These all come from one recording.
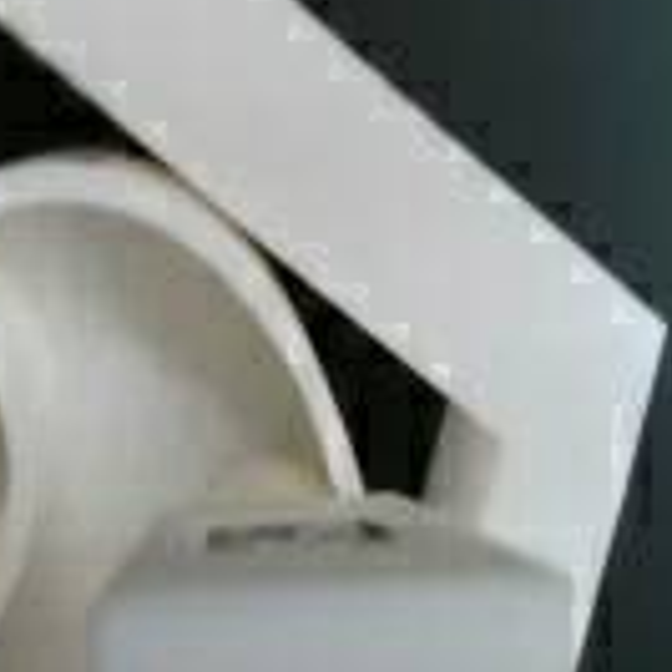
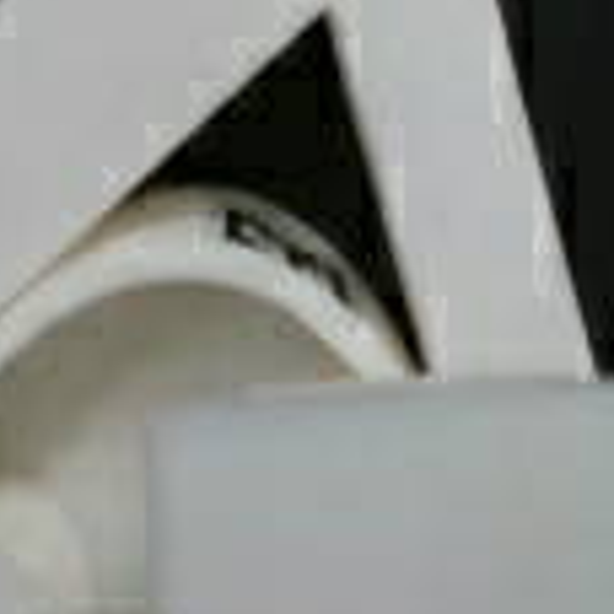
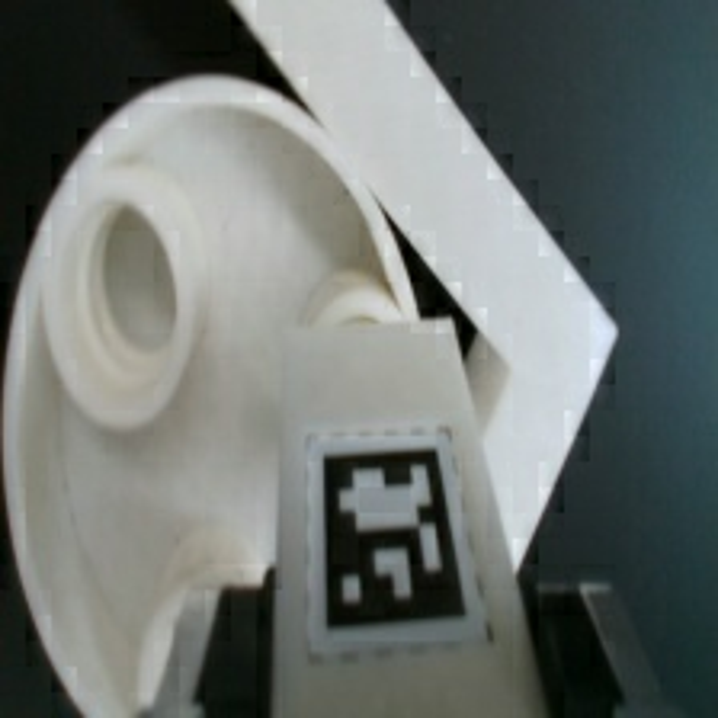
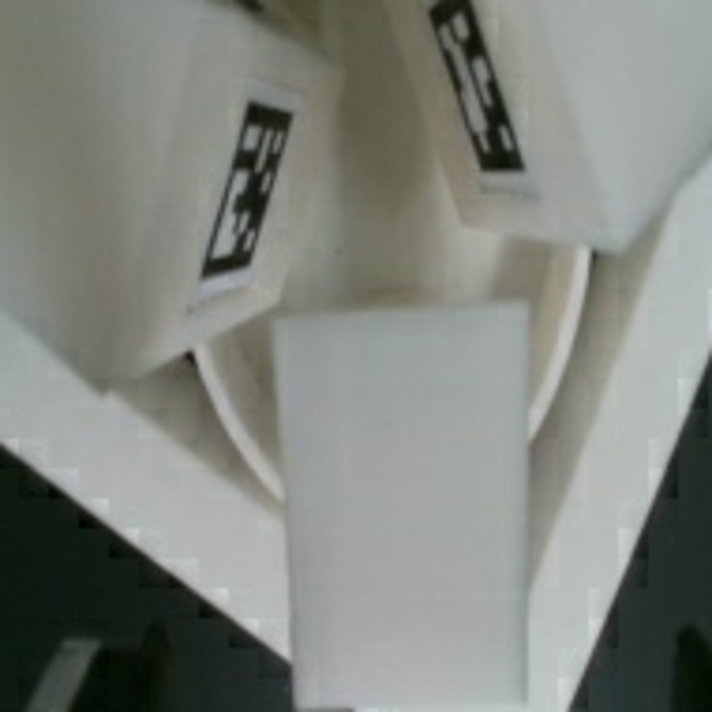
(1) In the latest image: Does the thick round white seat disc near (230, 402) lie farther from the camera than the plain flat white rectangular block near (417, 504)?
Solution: yep
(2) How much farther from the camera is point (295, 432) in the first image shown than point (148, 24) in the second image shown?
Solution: 2.6 cm
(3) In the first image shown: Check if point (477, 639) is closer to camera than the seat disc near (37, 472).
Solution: yep
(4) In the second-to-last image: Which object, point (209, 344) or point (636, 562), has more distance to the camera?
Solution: point (636, 562)
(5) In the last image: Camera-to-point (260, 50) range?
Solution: 9.5 cm
